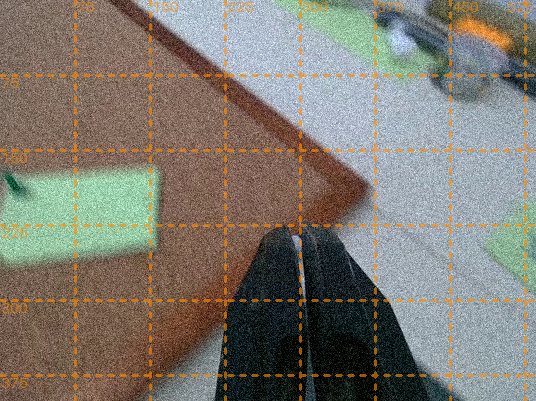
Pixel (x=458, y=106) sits 0.332 meters from the camera.
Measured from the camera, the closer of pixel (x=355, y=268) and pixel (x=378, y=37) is pixel (x=355, y=268).
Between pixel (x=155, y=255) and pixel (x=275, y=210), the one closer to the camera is pixel (x=155, y=255).
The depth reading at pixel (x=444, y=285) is 0.205 meters.
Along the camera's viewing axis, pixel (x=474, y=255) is 0.224 meters out.
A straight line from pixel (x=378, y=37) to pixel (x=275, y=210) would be 0.305 meters long.
